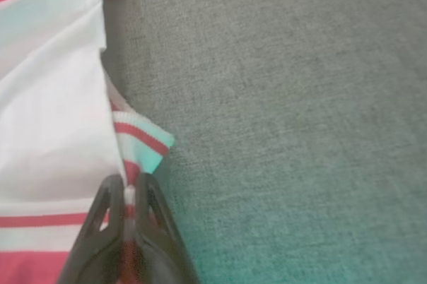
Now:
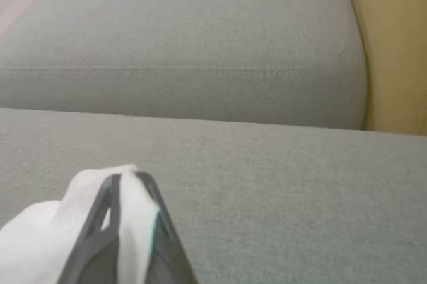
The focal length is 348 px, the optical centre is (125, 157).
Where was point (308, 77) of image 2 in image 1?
out of view
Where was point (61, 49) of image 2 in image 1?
out of view
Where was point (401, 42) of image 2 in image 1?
out of view
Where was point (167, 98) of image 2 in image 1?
out of view
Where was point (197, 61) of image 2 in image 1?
out of view
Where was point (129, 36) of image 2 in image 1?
out of view
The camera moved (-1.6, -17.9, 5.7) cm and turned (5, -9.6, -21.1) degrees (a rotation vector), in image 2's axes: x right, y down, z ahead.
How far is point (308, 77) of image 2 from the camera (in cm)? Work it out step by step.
Same point in image 1: out of view, so can't triangulate
Depth by eye ≈ 40.1 cm
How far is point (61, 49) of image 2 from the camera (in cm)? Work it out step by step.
Same point in image 1: out of view, so can't triangulate
Depth by eye ≈ 50.5 cm
